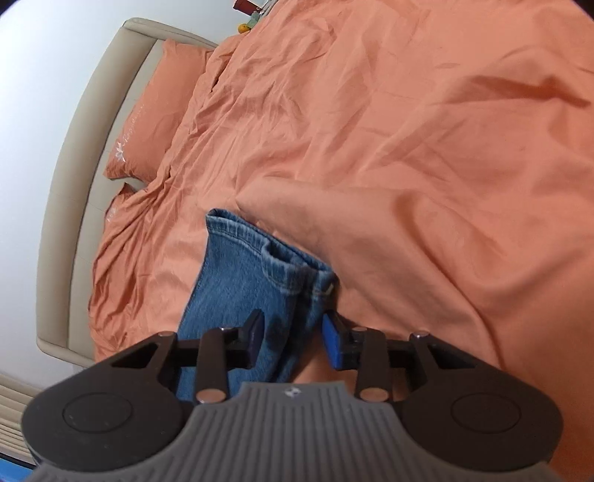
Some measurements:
- please estimate depth for the surface at [318, 323]
- 0.133 metres.
- Can you tell how far the surface at [372, 212] is from the camera?
- 0.109 metres.
- Measure how much further back the surface at [277, 366] is relative to the surface at [486, 149].
- 0.062 metres.
- Determine the distance from the surface at [526, 194] to the surface at [182, 98].
- 1.094 metres.
- So how far away from us is the surface at [309, 426] in this picture?
- 0.046 metres.
- Which one's nearer, the surface at [182, 98] or the surface at [526, 194]?
- The surface at [526, 194].
